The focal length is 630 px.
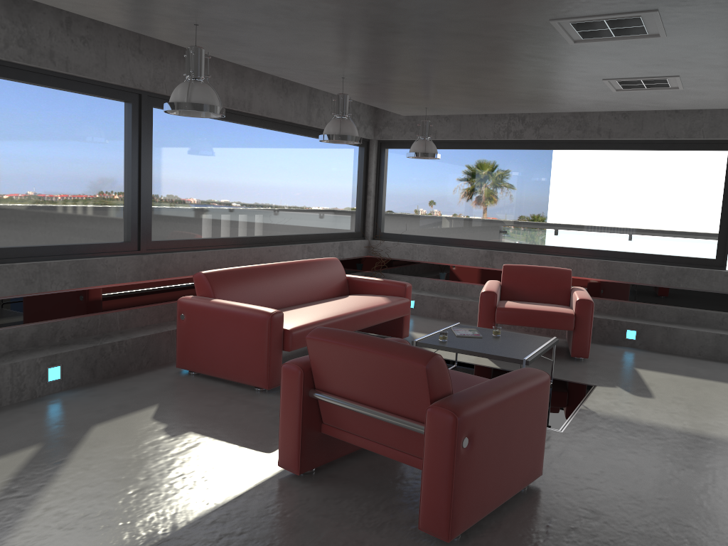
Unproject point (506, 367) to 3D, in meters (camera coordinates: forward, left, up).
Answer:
(6.25, -1.41, -0.93)

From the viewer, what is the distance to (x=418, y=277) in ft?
30.1

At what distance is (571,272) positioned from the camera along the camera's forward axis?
742cm

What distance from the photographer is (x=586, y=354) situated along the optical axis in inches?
260

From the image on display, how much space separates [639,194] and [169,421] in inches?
244

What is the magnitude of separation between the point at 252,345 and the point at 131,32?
9.61 ft

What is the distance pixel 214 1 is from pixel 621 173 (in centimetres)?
596

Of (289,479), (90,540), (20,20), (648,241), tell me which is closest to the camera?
(90,540)

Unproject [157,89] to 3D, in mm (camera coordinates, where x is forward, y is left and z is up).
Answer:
(5771, 1890, 1682)

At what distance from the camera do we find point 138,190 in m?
5.82

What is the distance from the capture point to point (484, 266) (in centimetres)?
866

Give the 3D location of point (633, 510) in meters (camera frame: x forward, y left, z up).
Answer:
(3.39, -1.45, -1.28)

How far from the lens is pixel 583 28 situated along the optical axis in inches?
147

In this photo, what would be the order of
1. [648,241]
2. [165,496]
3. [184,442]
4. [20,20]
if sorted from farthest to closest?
[648,241] > [20,20] > [184,442] > [165,496]

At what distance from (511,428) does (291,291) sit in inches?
140

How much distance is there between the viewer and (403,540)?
2.97m

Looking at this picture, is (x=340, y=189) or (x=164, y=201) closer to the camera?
(x=164, y=201)

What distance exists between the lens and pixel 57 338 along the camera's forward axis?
16.9 ft

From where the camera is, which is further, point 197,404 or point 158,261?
point 158,261

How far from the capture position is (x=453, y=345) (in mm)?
5191

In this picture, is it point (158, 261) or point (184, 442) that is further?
point (158, 261)

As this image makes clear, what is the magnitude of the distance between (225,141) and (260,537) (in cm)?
483

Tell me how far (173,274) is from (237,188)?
1.39m
